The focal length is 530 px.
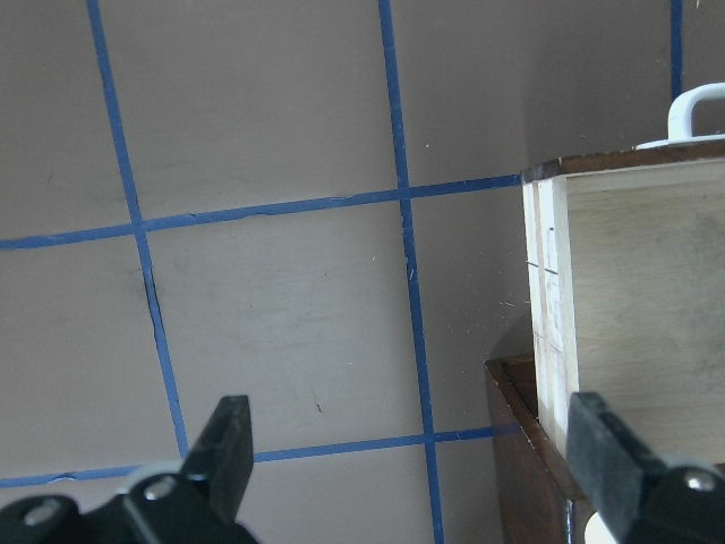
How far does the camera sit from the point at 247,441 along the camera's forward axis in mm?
138

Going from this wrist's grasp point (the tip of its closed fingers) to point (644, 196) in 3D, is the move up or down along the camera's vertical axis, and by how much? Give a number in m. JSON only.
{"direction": "up", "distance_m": 0.088}

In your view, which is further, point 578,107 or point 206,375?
point 206,375

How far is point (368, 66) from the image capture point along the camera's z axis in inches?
17.59

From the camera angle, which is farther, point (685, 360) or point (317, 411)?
point (317, 411)

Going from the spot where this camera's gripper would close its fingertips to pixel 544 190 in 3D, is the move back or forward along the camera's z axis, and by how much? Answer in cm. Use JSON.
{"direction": "forward", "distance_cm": 16.2}

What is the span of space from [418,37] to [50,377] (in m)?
0.458

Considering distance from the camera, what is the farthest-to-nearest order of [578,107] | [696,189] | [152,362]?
[152,362] > [578,107] > [696,189]

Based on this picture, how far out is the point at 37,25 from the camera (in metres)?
0.441

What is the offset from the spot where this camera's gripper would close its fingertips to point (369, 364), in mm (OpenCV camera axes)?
(-13, 49, 339)

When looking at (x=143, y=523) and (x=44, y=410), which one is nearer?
(x=143, y=523)

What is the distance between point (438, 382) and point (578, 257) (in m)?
0.199

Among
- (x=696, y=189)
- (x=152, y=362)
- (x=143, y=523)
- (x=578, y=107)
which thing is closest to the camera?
(x=143, y=523)

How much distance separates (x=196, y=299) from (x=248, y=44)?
228 millimetres

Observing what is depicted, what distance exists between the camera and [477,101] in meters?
0.452

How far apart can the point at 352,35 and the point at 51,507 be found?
0.425m

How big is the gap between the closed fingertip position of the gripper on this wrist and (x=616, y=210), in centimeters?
26.0

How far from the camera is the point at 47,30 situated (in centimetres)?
44.1

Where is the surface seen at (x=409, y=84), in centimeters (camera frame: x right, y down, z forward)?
(3.2, -15.8, 45.0)

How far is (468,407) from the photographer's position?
19.93 inches

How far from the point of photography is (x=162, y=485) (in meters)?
0.098

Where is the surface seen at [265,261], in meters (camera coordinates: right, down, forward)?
(-0.096, -0.009, 0.480)

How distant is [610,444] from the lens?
4.64 inches

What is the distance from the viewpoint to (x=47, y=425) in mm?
511

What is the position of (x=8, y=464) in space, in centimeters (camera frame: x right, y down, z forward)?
(-35.8, 19.1, 51.9)

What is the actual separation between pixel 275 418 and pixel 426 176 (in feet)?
0.883

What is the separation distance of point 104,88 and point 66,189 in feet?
0.312
